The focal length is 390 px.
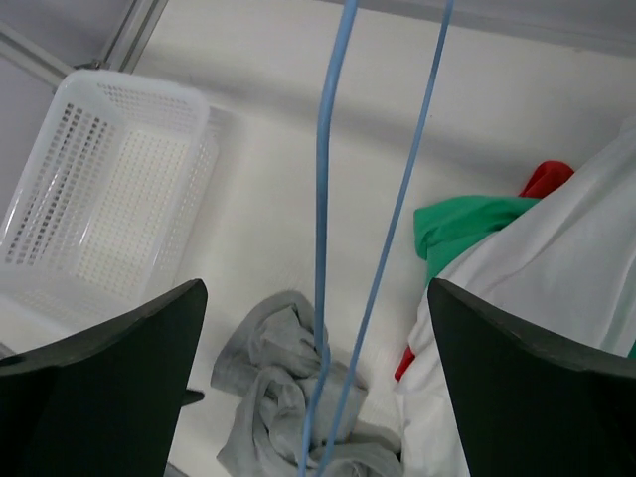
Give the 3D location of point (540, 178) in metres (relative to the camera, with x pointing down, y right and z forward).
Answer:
(-0.077, 0.261, 0.454)

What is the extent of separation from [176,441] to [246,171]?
0.391m

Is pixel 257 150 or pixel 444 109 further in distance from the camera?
pixel 257 150

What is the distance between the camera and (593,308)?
9.46 inches

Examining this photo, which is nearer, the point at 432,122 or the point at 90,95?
the point at 432,122

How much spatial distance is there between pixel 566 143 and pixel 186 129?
1.695 feet

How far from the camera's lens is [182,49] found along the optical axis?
2.126 feet

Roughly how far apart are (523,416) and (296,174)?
493mm

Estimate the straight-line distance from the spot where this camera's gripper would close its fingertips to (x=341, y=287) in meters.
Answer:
0.358

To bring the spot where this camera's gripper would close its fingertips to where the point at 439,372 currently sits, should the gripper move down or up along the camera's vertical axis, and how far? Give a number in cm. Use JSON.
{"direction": "down", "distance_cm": 10.6}

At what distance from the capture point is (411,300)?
0.478m

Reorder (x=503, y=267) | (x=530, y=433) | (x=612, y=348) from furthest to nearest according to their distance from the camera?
(x=503, y=267)
(x=612, y=348)
(x=530, y=433)

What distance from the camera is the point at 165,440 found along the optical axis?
113mm

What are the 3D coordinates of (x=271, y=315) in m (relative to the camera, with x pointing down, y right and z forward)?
(0.093, -0.061, 0.504)

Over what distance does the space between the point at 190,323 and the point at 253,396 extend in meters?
0.348

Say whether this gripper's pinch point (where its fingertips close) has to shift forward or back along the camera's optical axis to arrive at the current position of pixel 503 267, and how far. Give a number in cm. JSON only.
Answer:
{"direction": "forward", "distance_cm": 18.7}

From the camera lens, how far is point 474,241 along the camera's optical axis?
0.392 m

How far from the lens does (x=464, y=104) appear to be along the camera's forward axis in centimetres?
50.5

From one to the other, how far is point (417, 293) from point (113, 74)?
0.512m

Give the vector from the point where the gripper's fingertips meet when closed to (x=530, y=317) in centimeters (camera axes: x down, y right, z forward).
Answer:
(3.7, 15.8, 13.6)

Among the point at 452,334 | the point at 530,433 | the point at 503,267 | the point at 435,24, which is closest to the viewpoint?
the point at 530,433

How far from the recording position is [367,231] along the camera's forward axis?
1.669ft

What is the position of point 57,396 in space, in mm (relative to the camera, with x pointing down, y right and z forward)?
(27, -46, 67)

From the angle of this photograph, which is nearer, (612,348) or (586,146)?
(612,348)

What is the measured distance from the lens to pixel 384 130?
528mm

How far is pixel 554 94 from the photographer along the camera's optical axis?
0.478 meters

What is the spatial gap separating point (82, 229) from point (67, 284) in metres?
0.091
